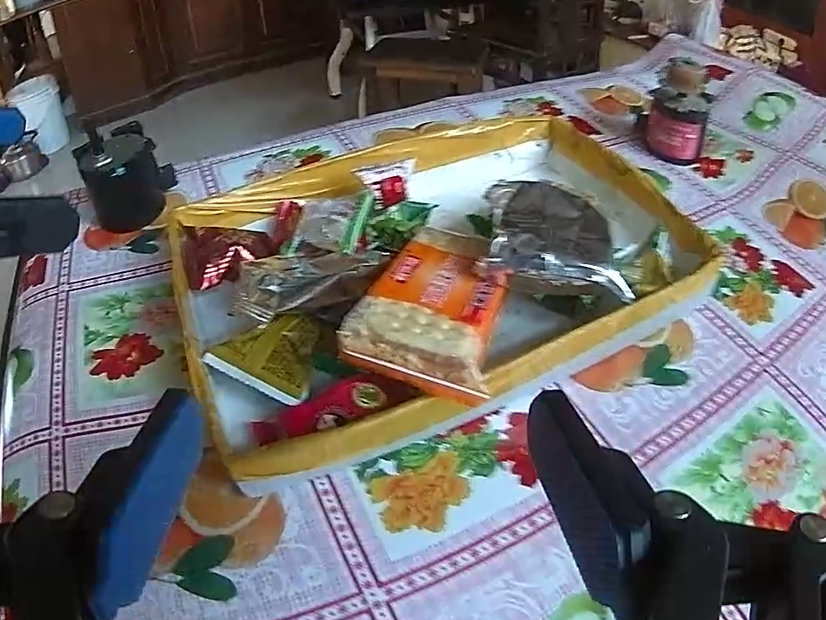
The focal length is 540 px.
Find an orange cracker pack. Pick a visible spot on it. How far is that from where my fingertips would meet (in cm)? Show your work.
Where the fingertips would meet: pixel (369, 401), depth ≈ 12.9 cm
Orange cracker pack: pixel (425, 318), depth ≈ 22.5 cm
Forward = object depth - fingertip depth = 22.5 - 12.9 = 9.6 cm
Right of the fingertips ≈ 2.5 cm
Down from the fingertips ≈ -0.9 cm
Total distance = √(forward² + right² + down²) = √(9.6² + 2.5² + (-0.9)²) = 10.0 cm
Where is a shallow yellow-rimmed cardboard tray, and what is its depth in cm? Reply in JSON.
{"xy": [459, 161], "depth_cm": 38.7}
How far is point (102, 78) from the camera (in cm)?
249.5
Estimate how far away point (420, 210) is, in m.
0.32
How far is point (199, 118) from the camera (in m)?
2.44
